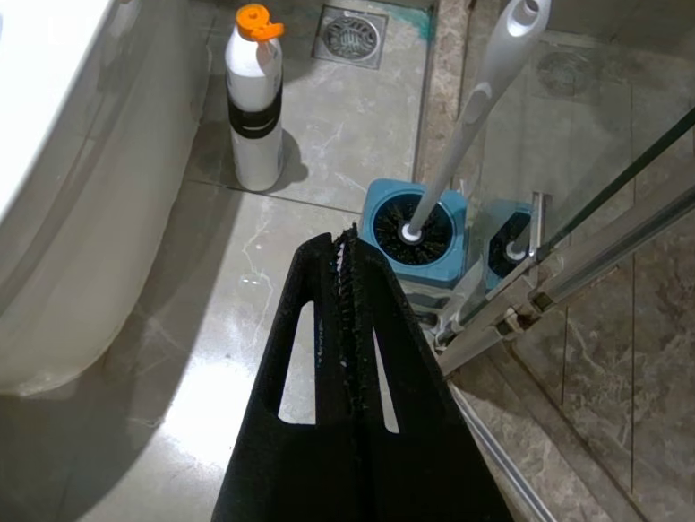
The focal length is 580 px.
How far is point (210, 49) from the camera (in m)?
0.83
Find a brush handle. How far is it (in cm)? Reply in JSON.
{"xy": [522, 22], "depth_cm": 31.8}
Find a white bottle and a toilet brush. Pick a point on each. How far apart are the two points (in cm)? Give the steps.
White bottle: pixel (252, 49), depth: about 53.7 cm
Toilet brush: pixel (426, 244), depth: about 56.1 cm
Difference in the image plane: about 24.6 cm
Depth difference = 56.1 - 53.7 = 2.4 cm
Distance = sqrt(difference in the image plane^2 + depth difference^2) = sqrt(24.6^2 + 2.4^2) = 24.7 cm
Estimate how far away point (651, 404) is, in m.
0.66
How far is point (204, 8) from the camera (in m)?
0.86
